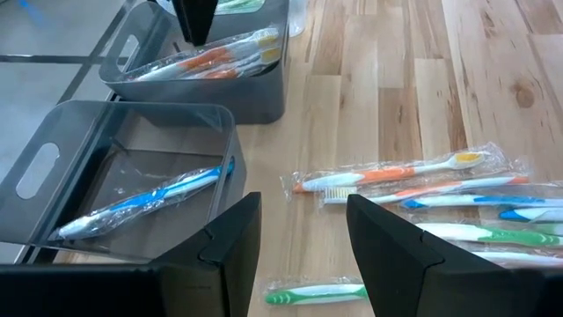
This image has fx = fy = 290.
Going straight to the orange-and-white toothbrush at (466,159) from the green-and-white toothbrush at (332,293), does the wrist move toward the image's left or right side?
right

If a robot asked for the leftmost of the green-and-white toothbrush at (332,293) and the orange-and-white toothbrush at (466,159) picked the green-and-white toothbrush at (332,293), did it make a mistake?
no

